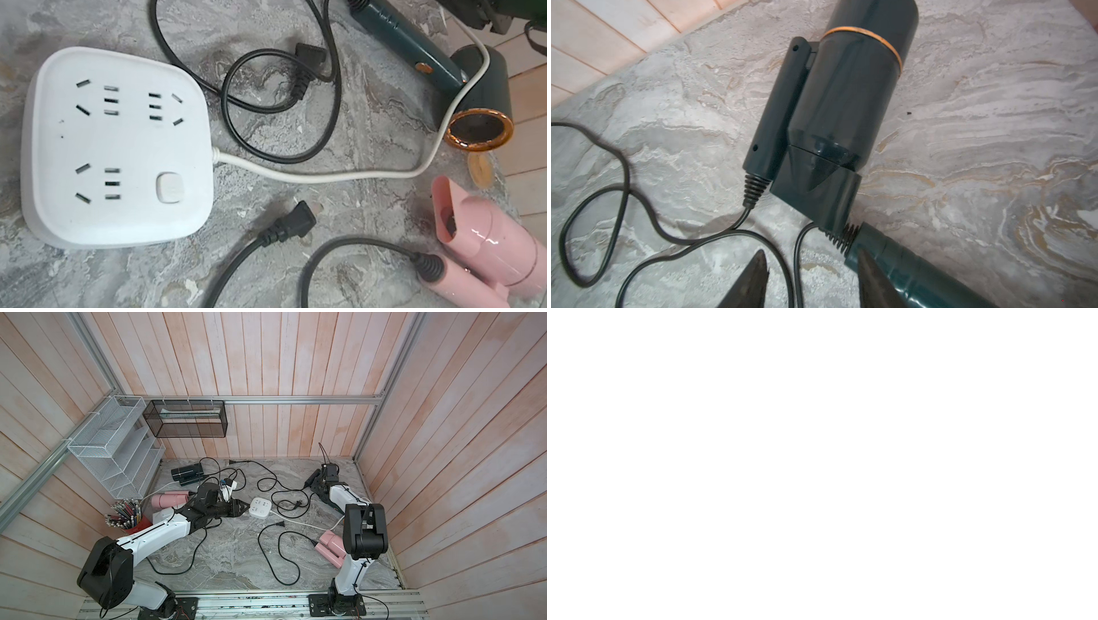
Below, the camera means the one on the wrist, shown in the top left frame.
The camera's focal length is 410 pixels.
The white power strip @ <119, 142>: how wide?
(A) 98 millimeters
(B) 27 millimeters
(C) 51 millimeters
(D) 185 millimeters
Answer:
(A) 98 millimeters
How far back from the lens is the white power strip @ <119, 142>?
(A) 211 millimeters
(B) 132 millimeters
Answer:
(A) 211 millimeters
